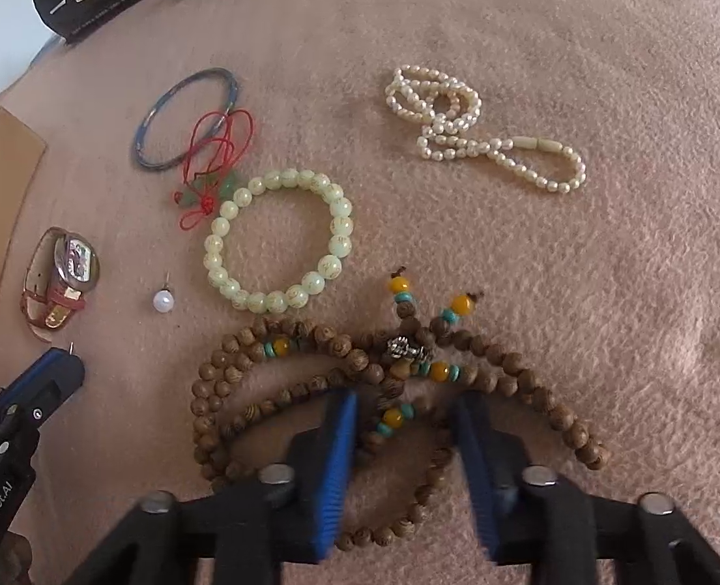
How much distance separates the camera from the spot at pixel (707, 288) (cm)? Format: JSON

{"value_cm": 10.0}

How much distance separates the camera from the spot at pixel (96, 349) (cm)? Format: JSON

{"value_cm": 16.3}

How much distance separates the camera from the spot at pixel (506, 2) (cm)? Format: JSON

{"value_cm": 16.1}

How much distance separates the camera from the spot at pixel (524, 131) (cm)? Format: JSON

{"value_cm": 13.5}

